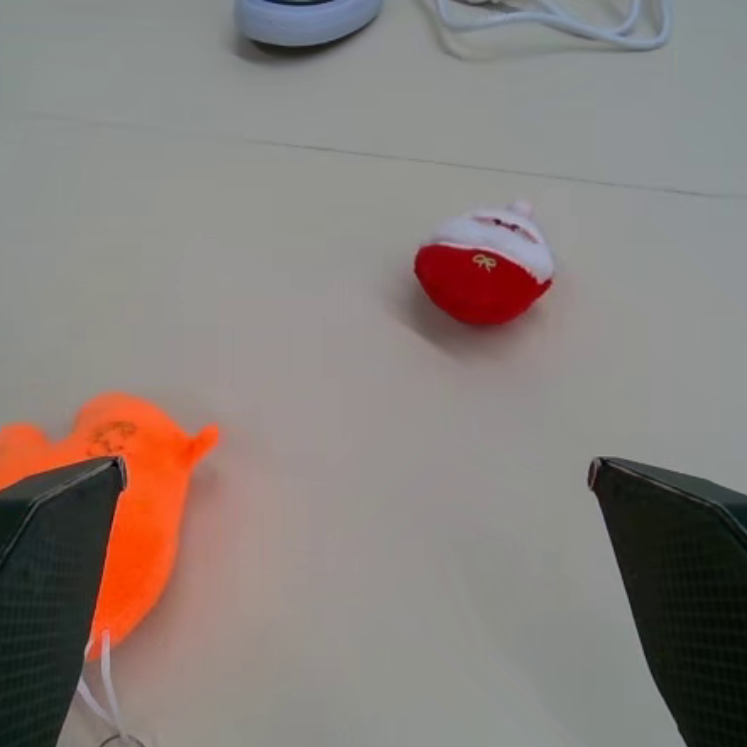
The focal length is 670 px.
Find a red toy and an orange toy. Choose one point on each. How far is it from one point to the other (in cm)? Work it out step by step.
Red toy: pixel (485, 266), depth ~ 26.3 cm
Orange toy: pixel (125, 426), depth ~ 22.5 cm
Gap in the image plane ~ 14.5 cm
Depth gap = 26.3 - 22.5 = 3.8 cm
Straight-line distance = sqrt(gap in the image plane**2 + depth gap**2) = sqrt(14.5**2 + 3.8**2) = 15.0 cm
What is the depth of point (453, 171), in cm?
35.4
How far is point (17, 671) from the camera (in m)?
0.066
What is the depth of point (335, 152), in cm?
37.3
